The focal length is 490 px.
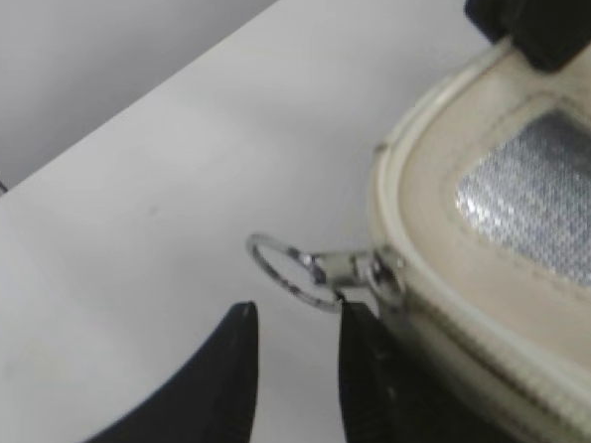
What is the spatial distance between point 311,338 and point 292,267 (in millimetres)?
42

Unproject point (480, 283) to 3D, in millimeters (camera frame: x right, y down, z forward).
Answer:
(34, 11, 92)

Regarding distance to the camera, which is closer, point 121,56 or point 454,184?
point 454,184

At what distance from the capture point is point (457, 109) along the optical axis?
0.121m

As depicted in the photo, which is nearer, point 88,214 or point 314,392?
point 314,392

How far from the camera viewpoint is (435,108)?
12.1 centimetres

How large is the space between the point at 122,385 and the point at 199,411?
18.4 centimetres

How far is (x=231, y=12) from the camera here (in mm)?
440

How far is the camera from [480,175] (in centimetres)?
11.0

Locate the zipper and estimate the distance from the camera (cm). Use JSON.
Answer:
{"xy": [487, 353], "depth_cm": 8.3}

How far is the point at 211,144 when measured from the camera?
1.097ft

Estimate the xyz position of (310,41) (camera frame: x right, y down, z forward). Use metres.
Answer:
(0.012, -0.147, 0.395)

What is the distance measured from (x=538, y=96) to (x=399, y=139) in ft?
0.122

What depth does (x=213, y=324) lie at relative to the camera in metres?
0.250

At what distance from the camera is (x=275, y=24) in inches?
16.45

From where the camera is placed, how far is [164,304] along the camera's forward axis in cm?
26.1

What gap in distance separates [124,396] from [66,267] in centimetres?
9.2
